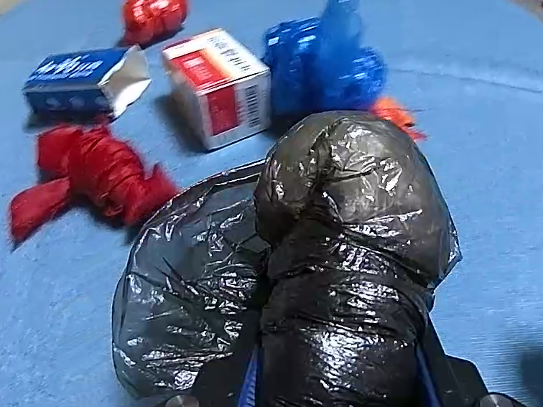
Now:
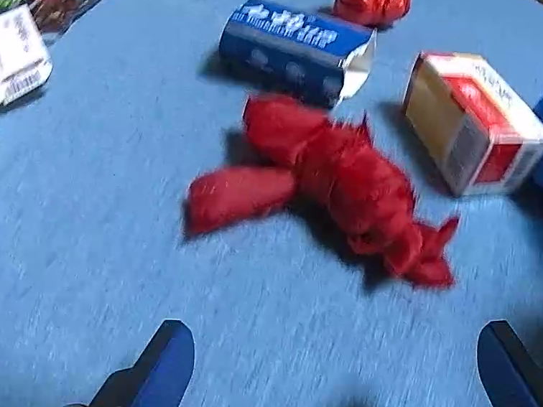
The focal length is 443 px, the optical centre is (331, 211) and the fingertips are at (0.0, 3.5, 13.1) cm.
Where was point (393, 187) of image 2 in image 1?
[117, 161]
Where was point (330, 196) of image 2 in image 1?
[85, 184]
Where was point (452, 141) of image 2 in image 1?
[193, 106]
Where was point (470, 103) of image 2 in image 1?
[189, 72]
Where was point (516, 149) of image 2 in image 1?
[232, 91]
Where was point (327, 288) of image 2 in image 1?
[99, 249]
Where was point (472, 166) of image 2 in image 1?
[206, 120]
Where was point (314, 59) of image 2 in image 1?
[81, 89]
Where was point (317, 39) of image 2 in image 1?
[84, 71]
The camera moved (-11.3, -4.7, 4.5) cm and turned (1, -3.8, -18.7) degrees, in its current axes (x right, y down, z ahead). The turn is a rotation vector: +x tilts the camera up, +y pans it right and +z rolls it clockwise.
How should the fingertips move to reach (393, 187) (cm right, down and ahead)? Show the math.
Same point in image 1: (117, 161)
Lens distortion: too large to triangulate
Estimated depth ~ 18.2 cm
Right of the camera = (x - centre x) * depth / focal length = (393 - 331) * 18.2 / 443 = 2.5 cm
Down from the camera = (y - centre y) * depth / focal length = (187 - 211) * 18.2 / 443 = -1.0 cm
Offset = (right, down, depth) - fingertips = (2.5, -1.0, 18.2) - (0.0, 3.5, 13.1) = (2.5, -4.5, 5.1) cm
Is that point where the fingertips would close? no
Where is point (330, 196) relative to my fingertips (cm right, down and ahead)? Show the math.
Same point in image 1: (85, 184)
Lens distortion: too large to triangulate
Estimated depth ~ 18.8 cm
Right of the camera = (x - centre x) * depth / focal length = (330 - 331) * 18.8 / 443 = 0.0 cm
Down from the camera = (y - centre y) * depth / focal length = (196 - 211) * 18.8 / 443 = -0.6 cm
Offset = (right, down, depth) - fingertips = (0.0, -0.6, 18.8) - (0.0, 3.5, 13.1) = (0.0, -4.1, 5.7) cm
Is that point where the fingertips would close? no
